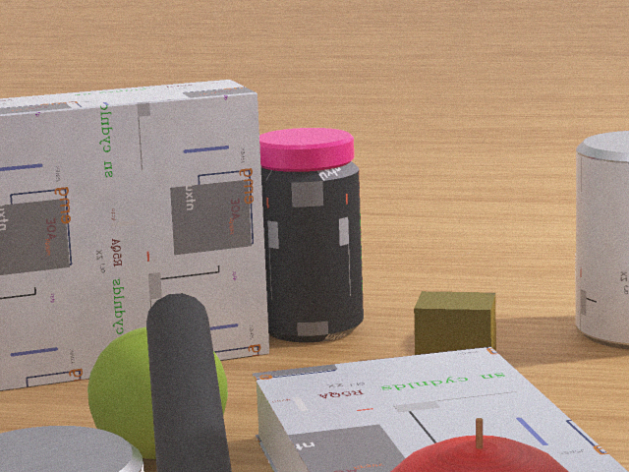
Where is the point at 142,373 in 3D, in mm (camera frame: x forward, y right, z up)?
(703, -77, -61)

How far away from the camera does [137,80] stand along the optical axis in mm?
1926

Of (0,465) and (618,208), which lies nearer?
(0,465)

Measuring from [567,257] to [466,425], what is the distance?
40.1 cm

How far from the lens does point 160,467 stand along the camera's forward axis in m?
0.459

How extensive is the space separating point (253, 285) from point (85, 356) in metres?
0.099

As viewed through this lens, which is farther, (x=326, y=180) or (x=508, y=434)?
(x=326, y=180)

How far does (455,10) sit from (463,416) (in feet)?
6.345

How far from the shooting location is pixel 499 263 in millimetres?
1044

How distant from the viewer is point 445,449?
532mm

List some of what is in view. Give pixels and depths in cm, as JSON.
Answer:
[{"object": "jar", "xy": [312, 234], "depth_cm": 87.2}]

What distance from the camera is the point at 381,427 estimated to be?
673mm

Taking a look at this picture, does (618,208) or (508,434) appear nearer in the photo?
(508,434)

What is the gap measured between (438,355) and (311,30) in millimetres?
1634

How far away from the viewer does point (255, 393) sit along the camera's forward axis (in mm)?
815

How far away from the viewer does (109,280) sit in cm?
83.7

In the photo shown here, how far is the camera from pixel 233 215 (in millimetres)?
851

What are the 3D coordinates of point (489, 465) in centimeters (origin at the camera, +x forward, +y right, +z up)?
(51.8, 5.8, -7.6)
